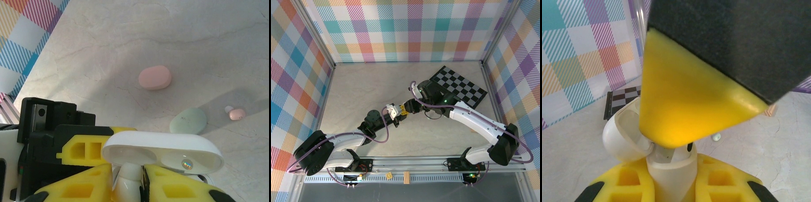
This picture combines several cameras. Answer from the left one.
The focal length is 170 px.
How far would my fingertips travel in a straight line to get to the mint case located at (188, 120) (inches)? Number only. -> 8.0
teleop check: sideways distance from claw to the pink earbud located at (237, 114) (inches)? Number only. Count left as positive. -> -6.4
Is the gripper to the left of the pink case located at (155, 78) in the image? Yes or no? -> Yes
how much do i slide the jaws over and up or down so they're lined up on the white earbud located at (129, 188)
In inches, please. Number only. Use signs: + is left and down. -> (+0.0, +0.1)
